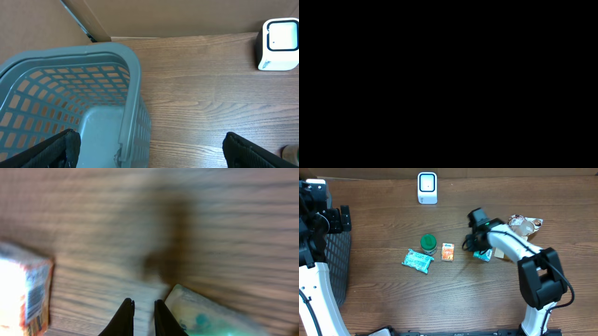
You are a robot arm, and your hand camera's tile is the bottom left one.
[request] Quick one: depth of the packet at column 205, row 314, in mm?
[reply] It's about 109 millimeters away.
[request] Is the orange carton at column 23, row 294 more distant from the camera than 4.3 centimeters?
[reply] Yes.
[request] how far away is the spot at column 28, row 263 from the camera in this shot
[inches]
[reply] I'd say 4.0 inches.
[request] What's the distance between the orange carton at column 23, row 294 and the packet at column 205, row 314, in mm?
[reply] Just about 127 millimeters.
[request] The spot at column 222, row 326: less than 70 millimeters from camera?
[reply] No.
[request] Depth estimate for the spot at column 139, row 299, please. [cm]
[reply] It's 11.8 centimeters away.
